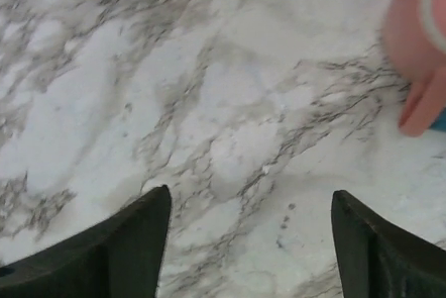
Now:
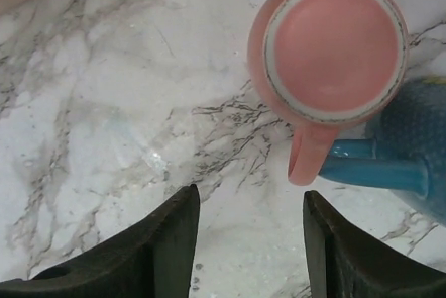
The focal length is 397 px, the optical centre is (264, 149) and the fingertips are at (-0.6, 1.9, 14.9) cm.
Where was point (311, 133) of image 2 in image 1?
out of view
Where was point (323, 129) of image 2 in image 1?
out of view
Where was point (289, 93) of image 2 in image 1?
[438, 31]
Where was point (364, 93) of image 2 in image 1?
out of view
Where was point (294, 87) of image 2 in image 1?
[442, 26]
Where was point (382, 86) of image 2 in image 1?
out of view
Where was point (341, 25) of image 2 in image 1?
out of view
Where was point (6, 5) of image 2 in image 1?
out of view
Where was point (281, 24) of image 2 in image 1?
out of view
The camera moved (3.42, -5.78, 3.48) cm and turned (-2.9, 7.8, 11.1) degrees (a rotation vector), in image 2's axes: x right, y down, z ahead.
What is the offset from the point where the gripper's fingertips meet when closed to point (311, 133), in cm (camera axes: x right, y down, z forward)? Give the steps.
In image 1: out of view, so can't triangulate
Estimated depth ≈ 17.3 cm
Right of the camera = (x - centre x) * depth / focal length = (311 - 264) * 17.3 / 397 = 2.0 cm
Down from the camera = (y - centre y) * depth / focal length = (133 - 149) * 17.3 / 397 = -0.7 cm
From the fingertips = (right, down, depth) - fingertips = (2.0, -0.7, 17.3) - (-0.6, 1.9, 14.9) = (2.6, -2.6, 2.4) cm
Would the fingertips close on that exact spot? no
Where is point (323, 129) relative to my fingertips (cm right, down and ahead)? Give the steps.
In image 1: out of view, so can't triangulate
Estimated depth ≈ 16.8 cm
Right of the camera = (x - centre x) * depth / focal length = (323 - 264) * 16.8 / 397 = 2.5 cm
Down from the camera = (y - centre y) * depth / focal length = (129 - 149) * 16.8 / 397 = -0.8 cm
From the fingertips = (right, down, depth) - fingertips = (2.5, -0.8, 16.8) - (-0.6, 1.9, 14.9) = (3.1, -2.7, 1.9) cm
Would the fingertips close on that exact spot? no
